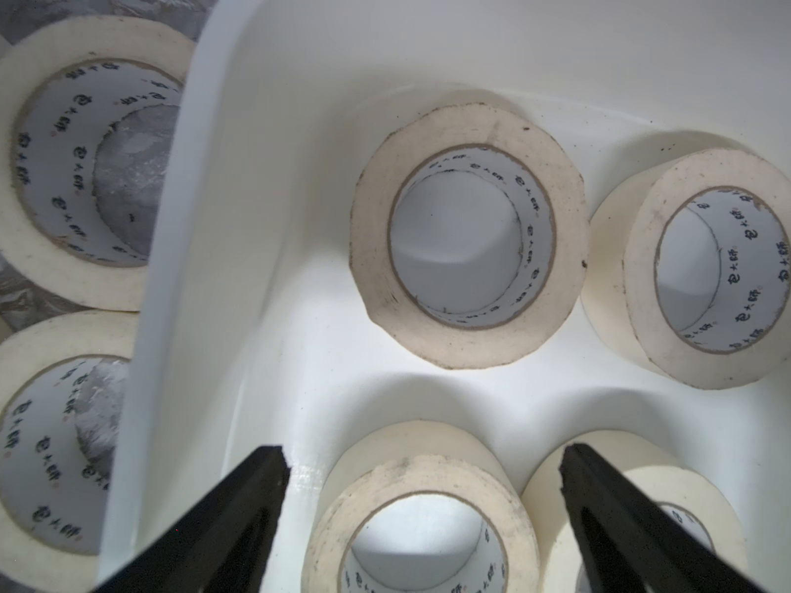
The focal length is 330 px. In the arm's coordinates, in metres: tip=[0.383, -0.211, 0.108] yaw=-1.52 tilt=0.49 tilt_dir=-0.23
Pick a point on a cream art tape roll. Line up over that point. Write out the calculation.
Cream art tape roll: at (703, 276)
Spot straight below the gripper: (400, 374)
Error right in the image ≈ 0.190 m
Error up in the image ≈ 0.050 m
Image right, in the arm's axes = (cos(yaw), sin(yaw)) = (cos(-1.52), sin(-1.52)) = (0.051, -0.999)
Image up, in the arm's axes = (-sin(yaw), cos(yaw)) = (0.999, 0.051)
Move = error right × image right + error up × image up = 0.190 × (0.051, -0.999) + 0.050 × (0.999, 0.051) = (0.060, -0.187) m
Target = tip + move = (0.383, -0.211) + (0.060, -0.187) = (0.443, -0.398) m
Length of the move = √(0.060² + (-0.187)²) = 0.196 m
Lined up before moving (within 0.02 m)? 0.196 ≥ 0.02, so no
